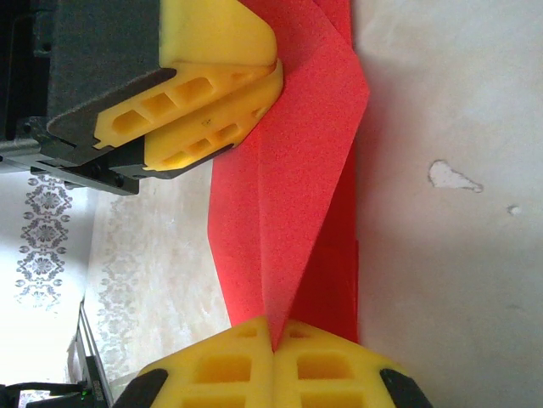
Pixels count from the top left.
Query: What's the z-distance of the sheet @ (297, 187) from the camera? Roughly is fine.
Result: Roughly 10 cm.
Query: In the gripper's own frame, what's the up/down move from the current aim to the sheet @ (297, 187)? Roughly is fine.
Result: Around 3 cm up, I think.
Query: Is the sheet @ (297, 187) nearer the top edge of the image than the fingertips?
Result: Yes.
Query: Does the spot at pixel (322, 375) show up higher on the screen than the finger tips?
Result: No.
